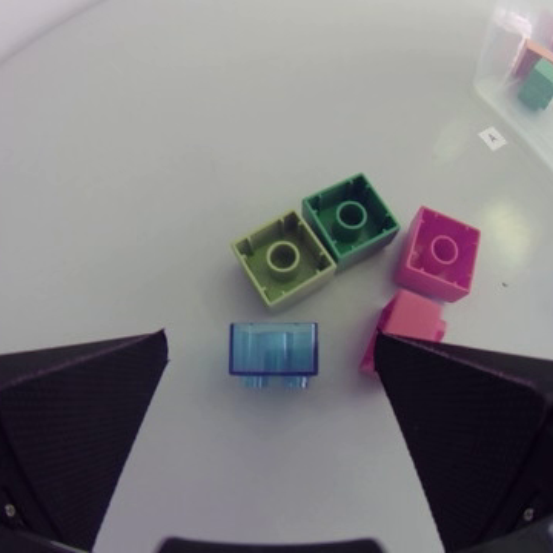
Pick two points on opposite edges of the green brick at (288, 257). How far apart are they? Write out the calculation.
Physical size: about 3.4 cm
Opposite edges: (250, 280), (319, 239)
Size in pixels = sqrt((319 - 250)^2 + (280 - 239)^2) = 80 px
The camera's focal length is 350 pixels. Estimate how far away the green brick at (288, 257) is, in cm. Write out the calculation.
Distance = focal length * physical size / size in pixels = 350 * 3.4 / 80 = 14.9 cm
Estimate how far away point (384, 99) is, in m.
0.20
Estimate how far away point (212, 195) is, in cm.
17.9
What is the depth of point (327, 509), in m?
0.12
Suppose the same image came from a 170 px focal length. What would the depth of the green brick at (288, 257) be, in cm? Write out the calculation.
Distance = focal length * physical size / size in pixels = 170 * 3.4 / 80 = 7.2 cm
